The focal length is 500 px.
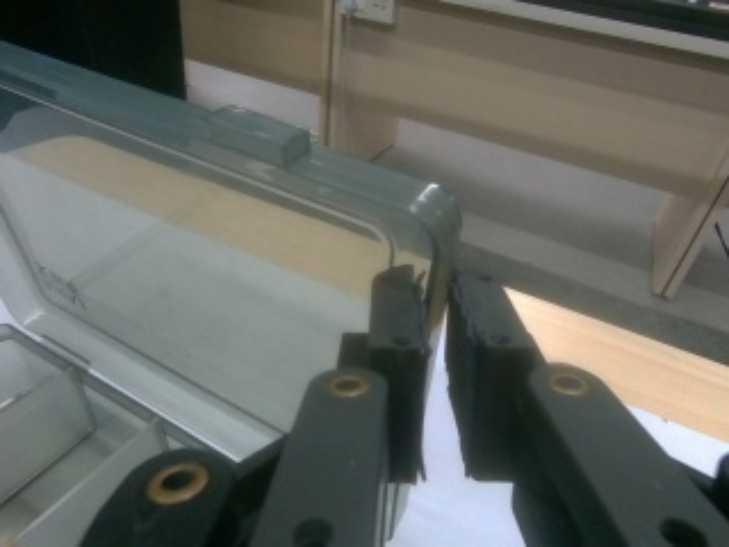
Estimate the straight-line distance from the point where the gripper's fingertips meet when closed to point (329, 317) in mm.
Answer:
55

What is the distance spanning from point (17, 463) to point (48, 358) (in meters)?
0.043

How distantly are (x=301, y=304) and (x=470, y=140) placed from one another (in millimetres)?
2427

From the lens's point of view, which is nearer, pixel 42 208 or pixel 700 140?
pixel 42 208

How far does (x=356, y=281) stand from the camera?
13.6 cm

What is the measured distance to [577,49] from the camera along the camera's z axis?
4.251 ft

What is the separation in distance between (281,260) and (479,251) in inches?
60.56

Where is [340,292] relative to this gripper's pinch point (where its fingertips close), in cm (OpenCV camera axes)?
(-2.1, -0.3, 3.4)

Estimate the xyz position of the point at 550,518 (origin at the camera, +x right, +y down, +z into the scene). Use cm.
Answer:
(2.4, 3.1, 6.1)

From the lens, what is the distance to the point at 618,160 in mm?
1404

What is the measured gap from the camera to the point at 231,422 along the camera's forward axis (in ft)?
0.689

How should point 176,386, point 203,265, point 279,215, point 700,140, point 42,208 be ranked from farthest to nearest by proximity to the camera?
1. point 700,140
2. point 176,386
3. point 42,208
4. point 203,265
5. point 279,215

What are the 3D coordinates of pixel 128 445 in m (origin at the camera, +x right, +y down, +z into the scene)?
(-0.087, 0.064, 0.185)

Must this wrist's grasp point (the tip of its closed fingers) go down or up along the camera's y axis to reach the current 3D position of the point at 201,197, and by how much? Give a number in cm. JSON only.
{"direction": "up", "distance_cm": 3.3}

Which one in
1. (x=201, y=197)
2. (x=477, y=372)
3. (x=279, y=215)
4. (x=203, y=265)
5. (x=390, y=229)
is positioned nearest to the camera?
(x=477, y=372)

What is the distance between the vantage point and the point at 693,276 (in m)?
1.618

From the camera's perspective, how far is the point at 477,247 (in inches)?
65.36

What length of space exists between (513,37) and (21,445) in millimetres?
1471

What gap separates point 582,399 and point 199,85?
294.5 cm

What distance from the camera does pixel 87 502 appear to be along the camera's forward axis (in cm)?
17.6

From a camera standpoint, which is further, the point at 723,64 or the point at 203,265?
the point at 723,64

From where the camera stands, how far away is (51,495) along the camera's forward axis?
8.26 inches

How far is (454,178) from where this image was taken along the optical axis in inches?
81.81

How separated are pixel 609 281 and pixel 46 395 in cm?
164.0

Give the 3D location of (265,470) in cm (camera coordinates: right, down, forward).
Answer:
(-1.3, 2.6, 6.6)

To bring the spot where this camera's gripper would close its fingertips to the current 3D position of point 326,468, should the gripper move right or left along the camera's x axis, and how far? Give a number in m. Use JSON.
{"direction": "left", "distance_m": 0.018}

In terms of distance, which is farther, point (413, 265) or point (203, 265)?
point (203, 265)
